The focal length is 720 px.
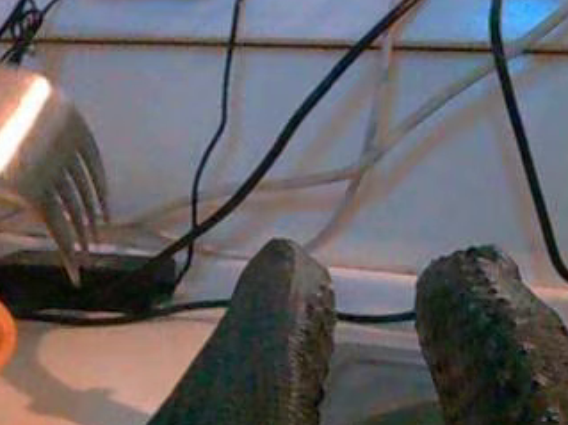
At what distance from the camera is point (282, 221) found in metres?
0.534

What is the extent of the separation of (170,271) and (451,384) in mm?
462

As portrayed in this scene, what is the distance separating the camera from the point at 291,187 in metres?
0.520

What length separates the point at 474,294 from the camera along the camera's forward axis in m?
0.086

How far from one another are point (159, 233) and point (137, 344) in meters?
0.112

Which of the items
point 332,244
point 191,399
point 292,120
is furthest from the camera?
point 332,244

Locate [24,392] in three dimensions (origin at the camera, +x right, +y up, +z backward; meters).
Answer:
(-0.136, -0.096, -0.385)

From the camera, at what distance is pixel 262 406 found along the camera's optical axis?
0.219 ft

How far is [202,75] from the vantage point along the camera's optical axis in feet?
1.759

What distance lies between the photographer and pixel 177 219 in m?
0.551

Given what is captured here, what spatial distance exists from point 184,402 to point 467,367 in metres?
0.032

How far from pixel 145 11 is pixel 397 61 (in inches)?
7.59

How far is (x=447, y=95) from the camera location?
44.1 cm

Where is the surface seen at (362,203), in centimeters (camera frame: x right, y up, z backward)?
(5.7, 0.5, -51.3)

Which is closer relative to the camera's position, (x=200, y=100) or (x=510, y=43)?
(x=510, y=43)

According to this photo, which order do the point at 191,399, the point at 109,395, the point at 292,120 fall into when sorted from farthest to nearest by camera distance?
the point at 292,120 → the point at 109,395 → the point at 191,399

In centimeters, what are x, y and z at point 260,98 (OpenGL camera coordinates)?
(-1.6, 8.1, -52.3)

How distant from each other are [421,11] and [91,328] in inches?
12.12

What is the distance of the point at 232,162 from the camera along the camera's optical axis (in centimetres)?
53.5

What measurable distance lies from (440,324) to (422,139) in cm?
40.9

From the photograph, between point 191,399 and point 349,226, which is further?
point 349,226

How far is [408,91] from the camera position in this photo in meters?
0.488

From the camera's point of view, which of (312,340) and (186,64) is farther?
(186,64)
